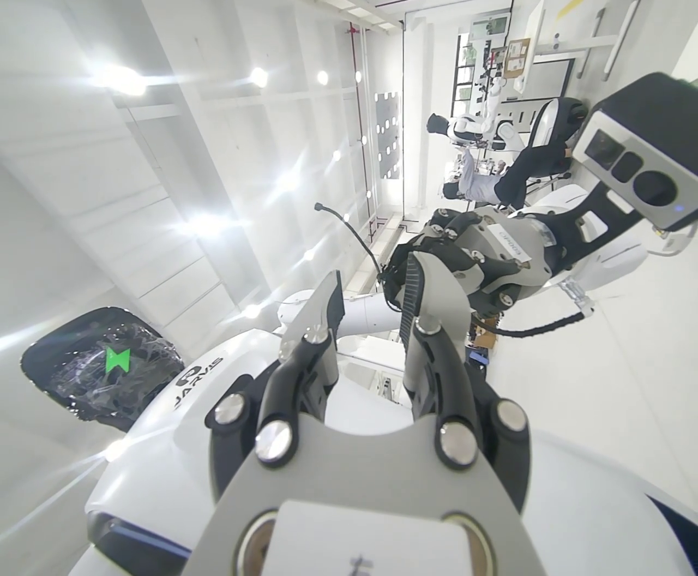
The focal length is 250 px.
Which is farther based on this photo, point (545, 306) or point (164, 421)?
point (545, 306)

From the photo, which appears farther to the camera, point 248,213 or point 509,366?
point 248,213

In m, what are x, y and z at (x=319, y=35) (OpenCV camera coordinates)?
(-0.960, -4.428, 4.613)

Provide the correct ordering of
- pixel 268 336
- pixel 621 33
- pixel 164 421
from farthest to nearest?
pixel 621 33
pixel 268 336
pixel 164 421

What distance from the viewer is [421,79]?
5.608 meters

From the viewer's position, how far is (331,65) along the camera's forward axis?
4.981 meters

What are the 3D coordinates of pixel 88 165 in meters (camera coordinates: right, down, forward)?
(-3.514, -1.298, 3.032)

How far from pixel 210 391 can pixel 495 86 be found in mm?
3022

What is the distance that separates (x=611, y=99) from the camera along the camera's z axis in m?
0.120

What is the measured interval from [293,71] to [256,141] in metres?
1.542

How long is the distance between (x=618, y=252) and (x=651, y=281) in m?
1.587

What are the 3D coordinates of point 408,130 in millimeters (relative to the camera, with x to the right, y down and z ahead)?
(1005, -3601, 6283)

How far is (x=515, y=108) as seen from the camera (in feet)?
9.170

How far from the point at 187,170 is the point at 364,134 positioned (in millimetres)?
4168

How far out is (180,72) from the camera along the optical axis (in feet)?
10.666

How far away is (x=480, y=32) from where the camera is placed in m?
4.772

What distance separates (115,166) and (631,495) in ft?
16.254

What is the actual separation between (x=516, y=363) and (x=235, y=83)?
5668 mm

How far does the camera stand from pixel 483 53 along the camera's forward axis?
16.021ft

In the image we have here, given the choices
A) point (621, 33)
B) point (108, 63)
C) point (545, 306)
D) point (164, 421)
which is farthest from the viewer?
point (108, 63)

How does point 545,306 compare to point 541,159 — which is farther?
point 545,306

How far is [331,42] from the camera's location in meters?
4.848

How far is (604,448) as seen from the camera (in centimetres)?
134.8
